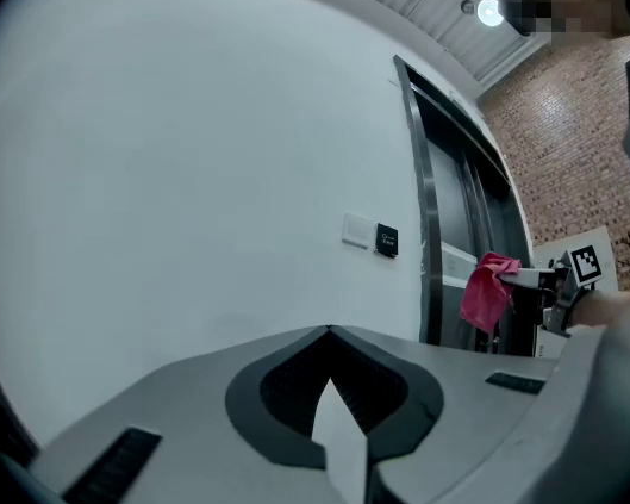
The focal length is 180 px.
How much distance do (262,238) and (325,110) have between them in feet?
1.755

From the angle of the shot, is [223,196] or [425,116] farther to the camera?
[425,116]

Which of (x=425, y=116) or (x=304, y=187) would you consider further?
(x=425, y=116)

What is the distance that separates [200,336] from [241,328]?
3.24 inches

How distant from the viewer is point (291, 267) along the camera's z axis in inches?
15.92

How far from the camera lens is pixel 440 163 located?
3.630 feet

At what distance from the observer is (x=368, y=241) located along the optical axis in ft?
1.584

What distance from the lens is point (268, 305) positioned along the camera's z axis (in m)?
0.372

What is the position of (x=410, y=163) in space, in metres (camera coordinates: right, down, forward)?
(0.406, -0.374, 0.648)

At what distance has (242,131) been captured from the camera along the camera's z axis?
0.420 meters

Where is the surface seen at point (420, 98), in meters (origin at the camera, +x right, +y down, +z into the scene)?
(0.783, -1.147, 0.924)

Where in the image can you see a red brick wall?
[559,155]

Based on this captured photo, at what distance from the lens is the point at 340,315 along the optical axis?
0.421 metres

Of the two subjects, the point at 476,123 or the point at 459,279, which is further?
the point at 476,123

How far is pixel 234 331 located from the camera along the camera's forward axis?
13.33 inches

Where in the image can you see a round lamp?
(491, 11)

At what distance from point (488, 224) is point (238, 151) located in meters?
1.767

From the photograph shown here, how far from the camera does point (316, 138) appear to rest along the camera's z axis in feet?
1.642

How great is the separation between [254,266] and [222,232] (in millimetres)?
100
